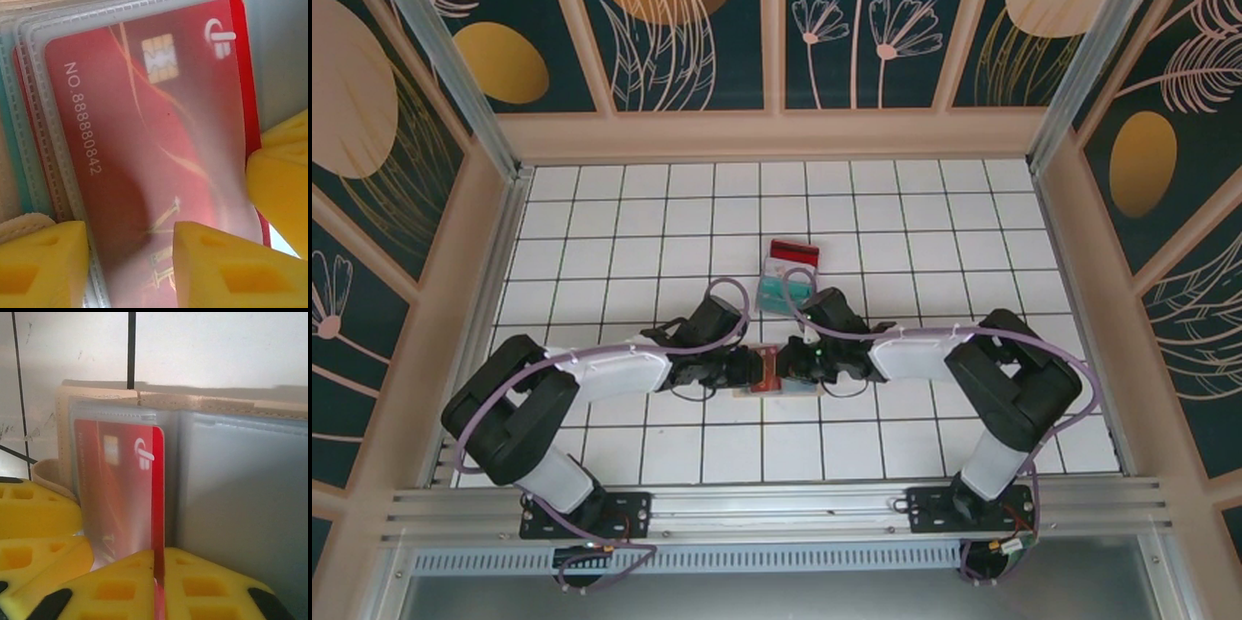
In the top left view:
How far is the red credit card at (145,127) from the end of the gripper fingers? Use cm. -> 2.8 cm
